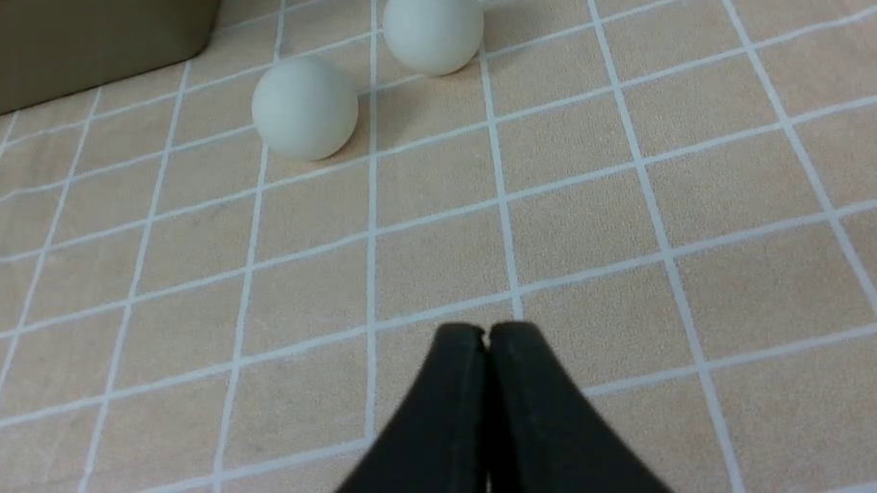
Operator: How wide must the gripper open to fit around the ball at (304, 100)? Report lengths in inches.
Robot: 1.5 inches
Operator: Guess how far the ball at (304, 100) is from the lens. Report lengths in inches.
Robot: 12.5 inches
